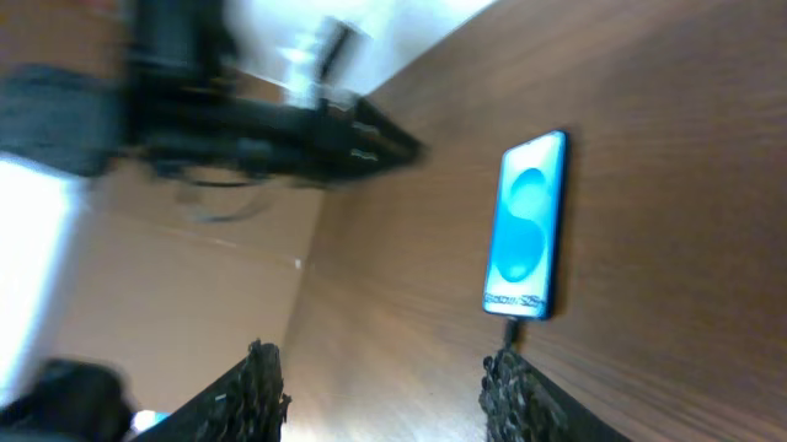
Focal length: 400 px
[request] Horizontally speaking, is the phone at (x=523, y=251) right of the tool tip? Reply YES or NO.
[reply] YES.
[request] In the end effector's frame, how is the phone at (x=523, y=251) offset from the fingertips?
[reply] Right 4.3 inches, down 3.6 inches and forward 8.8 inches.
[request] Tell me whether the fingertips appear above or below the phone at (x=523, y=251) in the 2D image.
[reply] Below.
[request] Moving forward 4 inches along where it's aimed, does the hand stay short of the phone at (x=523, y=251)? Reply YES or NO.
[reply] YES.
